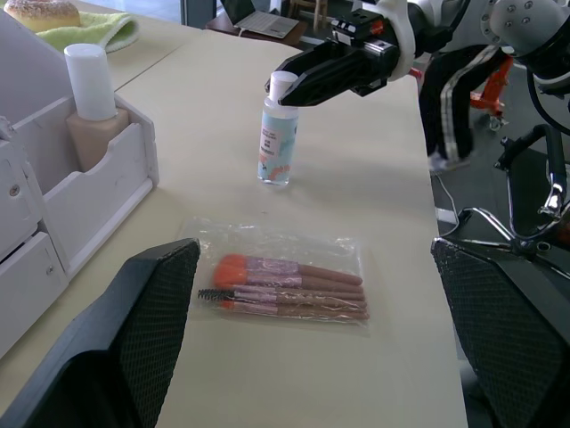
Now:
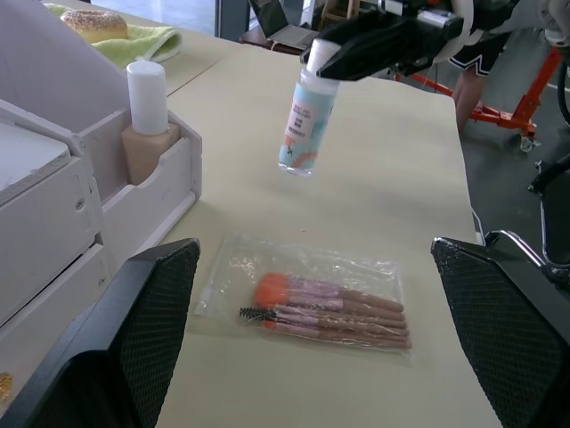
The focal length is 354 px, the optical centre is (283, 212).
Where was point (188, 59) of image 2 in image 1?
[146, 46]
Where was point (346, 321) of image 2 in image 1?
[304, 296]
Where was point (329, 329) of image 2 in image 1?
[287, 305]
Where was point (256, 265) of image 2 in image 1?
[215, 247]
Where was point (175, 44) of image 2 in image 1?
[132, 31]
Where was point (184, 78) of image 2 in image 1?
[143, 65]
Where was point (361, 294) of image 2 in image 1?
[320, 270]
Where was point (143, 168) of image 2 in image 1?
[92, 155]
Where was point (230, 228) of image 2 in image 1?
[189, 213]
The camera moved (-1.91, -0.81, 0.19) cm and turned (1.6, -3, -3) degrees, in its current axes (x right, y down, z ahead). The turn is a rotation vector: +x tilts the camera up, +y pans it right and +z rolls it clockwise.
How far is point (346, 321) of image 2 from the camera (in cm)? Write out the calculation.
In image 1: (304, 296)
Lens distortion: small
Without the rotation = (304, 296) rotated by (-1.6, 3, 3) degrees = (318, 308)
Parallax in x = 318 − 346 = -28 px
Pixels from centre = 318 − 283 = 35 px
Depth = (focal length × move right − pixels from centre × move ahead) / parallax = (354 × (-1.91) − 35 × 0.19) / (-28) = (-676.14 − 6.65) / (-28) = -682.79 / (-28) = 24.4 cm
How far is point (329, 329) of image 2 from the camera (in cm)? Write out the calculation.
In image 1: (287, 305)
Lens distortion: small
Without the rotation = (287, 305) rotated by (-1.6, 3, 3) degrees = (300, 316)
Parallax in x = 300 − 329 = -29 px
Pixels from centre = 300 − 283 = 17 px
Depth = (focal length × move right − pixels from centre × move ahead) / parallax = (354 × (-1.91) − 17 × 0.19) / (-29) = (-676.14 − 3.23) / (-29) = -679.37 / (-29) = 23.4 cm
